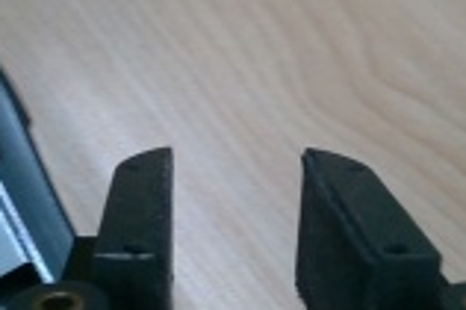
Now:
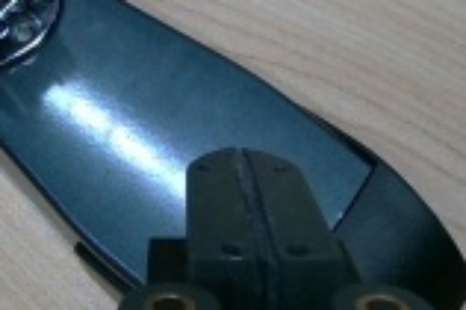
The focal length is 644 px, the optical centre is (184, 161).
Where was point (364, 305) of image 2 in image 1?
on the gripper
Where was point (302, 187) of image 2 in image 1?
on the gripper
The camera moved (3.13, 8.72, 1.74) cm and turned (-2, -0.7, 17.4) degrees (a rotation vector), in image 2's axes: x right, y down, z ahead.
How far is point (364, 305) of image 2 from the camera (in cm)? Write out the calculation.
Match in image 1: it moves with the camera, so can't triangulate
Depth by eye: about 7.0 cm
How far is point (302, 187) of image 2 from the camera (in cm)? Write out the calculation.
Match in image 1: it moves with the camera, so can't triangulate
Depth by eye: about 9.2 cm
